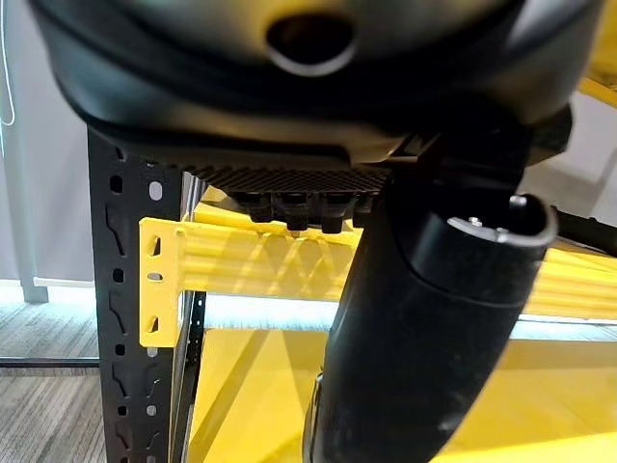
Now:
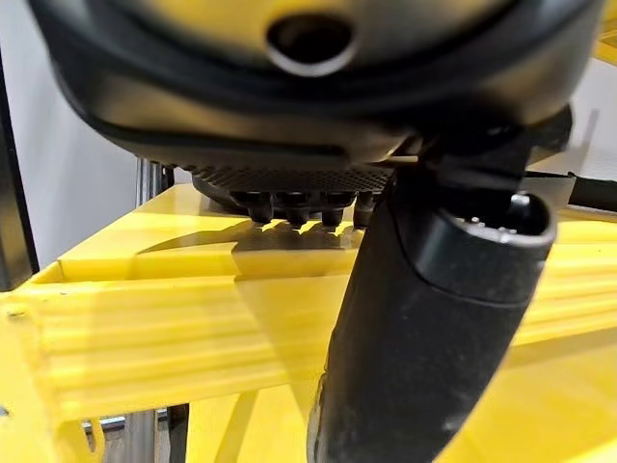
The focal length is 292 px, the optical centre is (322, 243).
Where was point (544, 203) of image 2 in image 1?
on the gripper
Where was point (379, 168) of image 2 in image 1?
on the gripper
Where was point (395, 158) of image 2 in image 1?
on the gripper
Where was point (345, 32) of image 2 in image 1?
on the gripper
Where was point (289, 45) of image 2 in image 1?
on the gripper
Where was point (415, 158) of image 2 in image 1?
on the gripper
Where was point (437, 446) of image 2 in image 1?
on the gripper
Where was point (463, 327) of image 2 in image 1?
on the gripper
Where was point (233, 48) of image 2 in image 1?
on the gripper
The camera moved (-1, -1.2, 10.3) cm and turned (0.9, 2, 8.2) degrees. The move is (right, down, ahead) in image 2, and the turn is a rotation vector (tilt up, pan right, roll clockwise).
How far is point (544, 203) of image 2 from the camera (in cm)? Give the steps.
Same point in image 1: it moves with the camera, so can't triangulate
Estimated depth ≈ 5.7 cm
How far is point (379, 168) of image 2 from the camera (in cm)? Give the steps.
Same point in image 1: it moves with the camera, so can't triangulate
Estimated depth ≈ 7.4 cm
